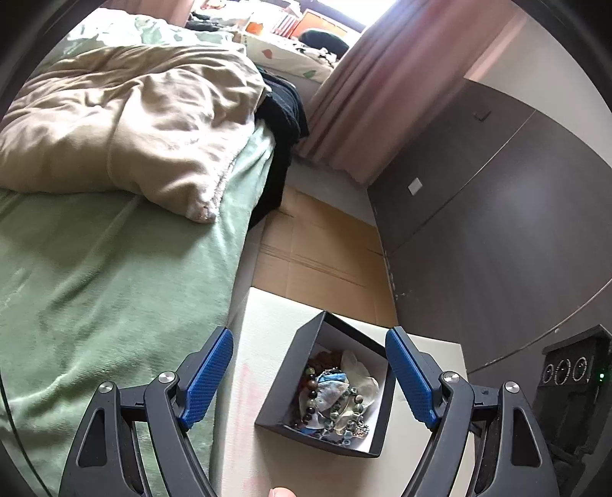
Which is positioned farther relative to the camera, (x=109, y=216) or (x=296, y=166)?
(x=296, y=166)

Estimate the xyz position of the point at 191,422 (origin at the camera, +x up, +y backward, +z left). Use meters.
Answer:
(-0.054, -0.061, 0.041)

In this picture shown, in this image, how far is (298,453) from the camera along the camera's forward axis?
17.1 centimetres

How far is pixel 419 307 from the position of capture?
94.2 centimetres

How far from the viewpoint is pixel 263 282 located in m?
0.807

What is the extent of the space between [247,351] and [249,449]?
9.7 cm

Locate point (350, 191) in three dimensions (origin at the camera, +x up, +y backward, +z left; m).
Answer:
(0.504, -1.534, -0.287)

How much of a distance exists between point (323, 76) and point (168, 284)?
4.750ft

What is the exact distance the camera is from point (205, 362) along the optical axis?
8.5 cm

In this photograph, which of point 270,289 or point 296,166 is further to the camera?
point 296,166

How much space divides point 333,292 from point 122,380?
84.5 centimetres

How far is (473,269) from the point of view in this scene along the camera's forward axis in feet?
2.434

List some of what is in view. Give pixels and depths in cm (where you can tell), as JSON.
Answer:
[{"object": "dark wardrobe", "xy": [497, 199], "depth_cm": 68.7}, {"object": "beige duvet", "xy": [126, 126]}, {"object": "green sheet", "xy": [107, 275], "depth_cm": 17.1}, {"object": "white table", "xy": [264, 317], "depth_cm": 24.2}, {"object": "black box", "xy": [279, 382], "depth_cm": 18.8}]

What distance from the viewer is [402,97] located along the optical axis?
1.043 metres

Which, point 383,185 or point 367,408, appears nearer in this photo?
point 367,408

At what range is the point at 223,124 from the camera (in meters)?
0.388

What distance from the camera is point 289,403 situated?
0.146m

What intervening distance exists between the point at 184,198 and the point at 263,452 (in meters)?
0.271
